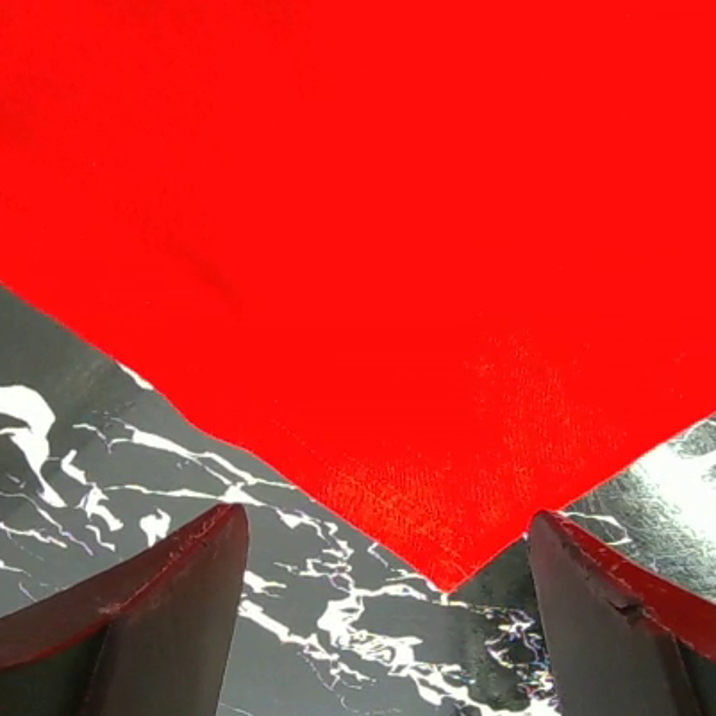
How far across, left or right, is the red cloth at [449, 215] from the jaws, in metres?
right 0.014
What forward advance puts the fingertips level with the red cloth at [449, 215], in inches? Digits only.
2.6
